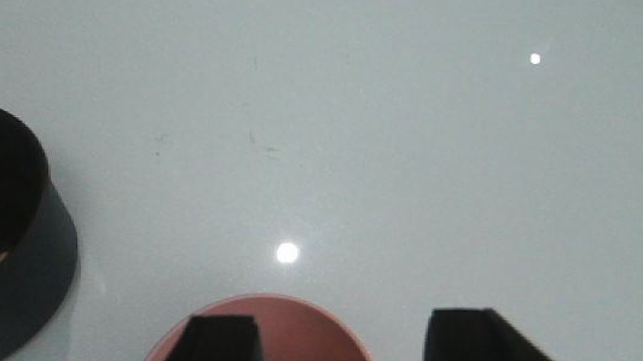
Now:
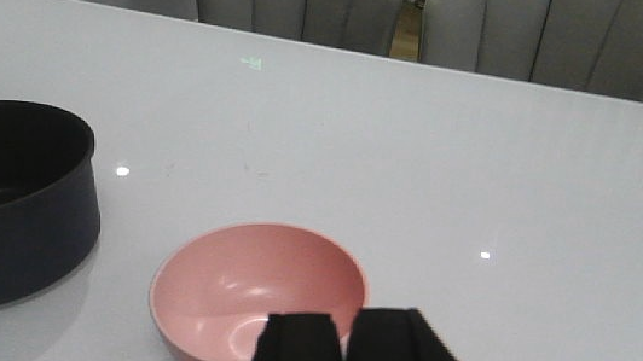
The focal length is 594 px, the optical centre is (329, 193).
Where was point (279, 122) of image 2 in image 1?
[291, 51]
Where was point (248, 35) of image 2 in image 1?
out of view
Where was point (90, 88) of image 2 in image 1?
out of view
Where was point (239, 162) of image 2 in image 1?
[241, 125]
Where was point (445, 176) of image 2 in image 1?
[492, 141]
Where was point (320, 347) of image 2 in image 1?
on the gripper
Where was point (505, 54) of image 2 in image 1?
out of view
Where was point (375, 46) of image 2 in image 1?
out of view
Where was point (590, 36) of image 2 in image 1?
out of view
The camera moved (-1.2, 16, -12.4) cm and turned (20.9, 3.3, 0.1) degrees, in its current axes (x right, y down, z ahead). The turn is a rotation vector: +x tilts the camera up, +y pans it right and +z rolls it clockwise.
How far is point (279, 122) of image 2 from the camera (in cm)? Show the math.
Match in image 1: (291, 51)
Lens distortion: small
With the camera's turn undone = (291, 51) rotated by (-20.9, -3.3, -0.1) degrees = (257, 271)
Shift in y = 271 - 122 = 149 px
Pixels from centre = 271 - 193 = 78 px
Depth = (focal length * move down - pixels from centre * move ahead) / shift = (594 * 16 - 78 * (-12.4)) / 149 = (9504 - (-967.2)) / 149 = 10471.2 / 149 = 70.3 cm
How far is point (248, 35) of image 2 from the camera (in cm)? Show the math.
Match in image 1: out of view, so can't triangulate
Depth ~ 94.9 cm
